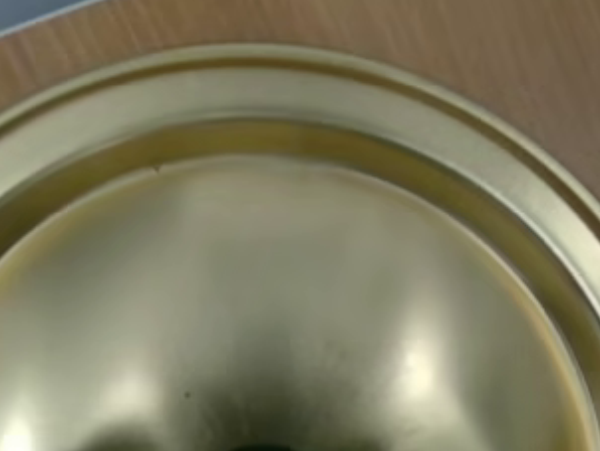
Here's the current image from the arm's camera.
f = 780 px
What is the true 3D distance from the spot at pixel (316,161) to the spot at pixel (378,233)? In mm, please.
18 millimetres
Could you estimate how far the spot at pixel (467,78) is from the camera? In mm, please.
223 millimetres
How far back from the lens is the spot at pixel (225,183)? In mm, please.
152 millimetres
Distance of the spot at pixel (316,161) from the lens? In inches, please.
6.0 inches
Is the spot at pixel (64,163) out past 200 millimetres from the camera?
No
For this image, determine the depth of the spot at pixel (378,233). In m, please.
0.152 metres
